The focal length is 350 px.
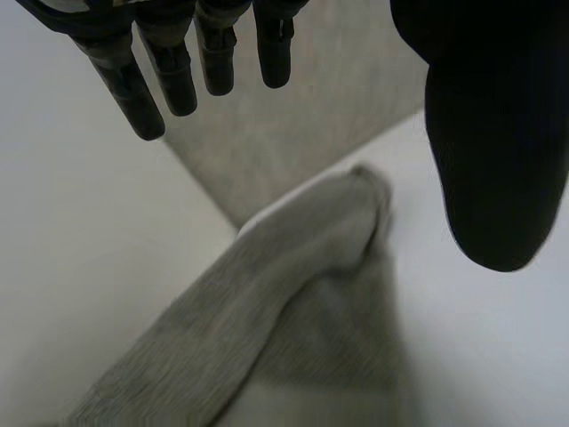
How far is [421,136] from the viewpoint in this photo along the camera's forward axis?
505 millimetres

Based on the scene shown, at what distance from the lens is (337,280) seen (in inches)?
10.92

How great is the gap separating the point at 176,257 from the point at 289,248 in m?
0.211

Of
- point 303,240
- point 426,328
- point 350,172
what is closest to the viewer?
point 426,328

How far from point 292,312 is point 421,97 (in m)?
0.493

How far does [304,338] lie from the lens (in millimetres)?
237

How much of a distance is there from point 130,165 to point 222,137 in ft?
0.617

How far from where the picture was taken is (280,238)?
29.3 centimetres

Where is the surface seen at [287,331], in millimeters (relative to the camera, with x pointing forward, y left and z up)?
(243, -2, -80)

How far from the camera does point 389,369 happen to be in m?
0.223

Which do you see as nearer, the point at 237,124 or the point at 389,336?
the point at 389,336

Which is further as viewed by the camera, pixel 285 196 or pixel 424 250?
pixel 285 196

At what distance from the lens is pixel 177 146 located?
612 millimetres

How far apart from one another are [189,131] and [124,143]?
0.143 meters

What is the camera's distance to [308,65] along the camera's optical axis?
0.567m

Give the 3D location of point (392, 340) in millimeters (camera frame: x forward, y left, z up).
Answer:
(242, -75, -86)

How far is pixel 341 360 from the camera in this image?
8.83 inches

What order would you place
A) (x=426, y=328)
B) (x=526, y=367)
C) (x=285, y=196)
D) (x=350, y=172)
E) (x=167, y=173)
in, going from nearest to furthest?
(x=526, y=367), (x=426, y=328), (x=350, y=172), (x=167, y=173), (x=285, y=196)

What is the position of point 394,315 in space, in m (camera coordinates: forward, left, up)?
(0.261, -0.082, -0.074)

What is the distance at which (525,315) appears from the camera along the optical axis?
0.203 meters

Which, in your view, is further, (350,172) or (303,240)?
(350,172)

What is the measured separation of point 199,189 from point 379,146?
32.0 centimetres

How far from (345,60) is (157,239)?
0.404 metres
